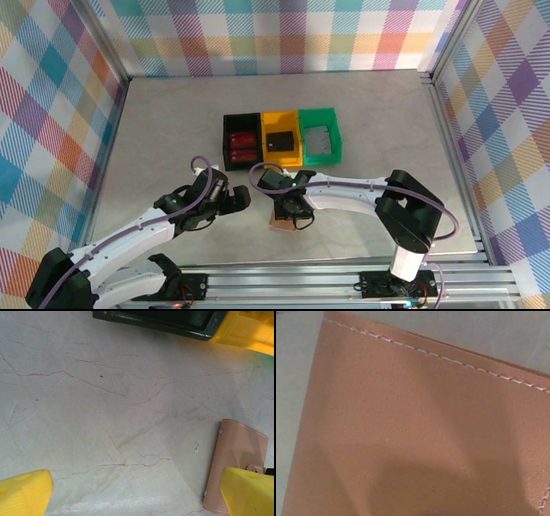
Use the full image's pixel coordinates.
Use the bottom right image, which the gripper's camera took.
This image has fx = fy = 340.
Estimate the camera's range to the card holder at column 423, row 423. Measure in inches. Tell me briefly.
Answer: Maybe 3.4 inches.
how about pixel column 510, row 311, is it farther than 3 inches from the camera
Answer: Yes
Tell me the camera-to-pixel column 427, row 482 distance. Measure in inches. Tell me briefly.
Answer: I'd say 3.5 inches.
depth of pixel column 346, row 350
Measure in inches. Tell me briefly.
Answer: 3.3 inches, roughly.
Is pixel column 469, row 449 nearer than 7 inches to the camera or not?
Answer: Yes
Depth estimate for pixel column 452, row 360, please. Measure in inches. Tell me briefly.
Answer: Approximately 3.3 inches.
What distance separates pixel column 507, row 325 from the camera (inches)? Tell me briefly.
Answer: Around 3.8 inches.
